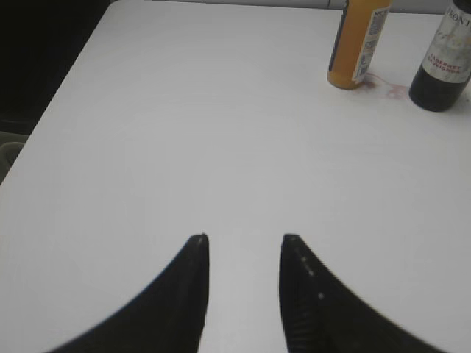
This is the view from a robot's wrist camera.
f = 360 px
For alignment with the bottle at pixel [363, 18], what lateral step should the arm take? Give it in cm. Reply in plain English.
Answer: To line the gripper up with the bottle at pixel [363, 18], it needs to move 14.2 cm right.
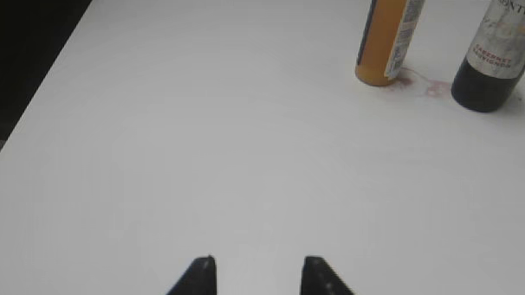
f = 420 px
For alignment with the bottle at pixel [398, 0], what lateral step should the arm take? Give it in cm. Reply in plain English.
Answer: To line the gripper up with the bottle at pixel [398, 0], it needs to move 14.2 cm right.
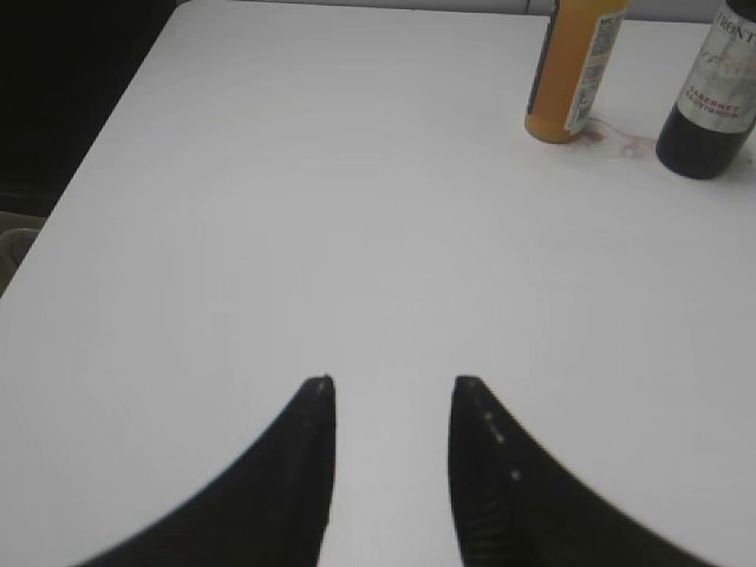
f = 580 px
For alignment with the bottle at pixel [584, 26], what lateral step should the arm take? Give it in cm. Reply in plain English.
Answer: To line the gripper up with the bottle at pixel [584, 26], it needs to move 14.2 cm right.
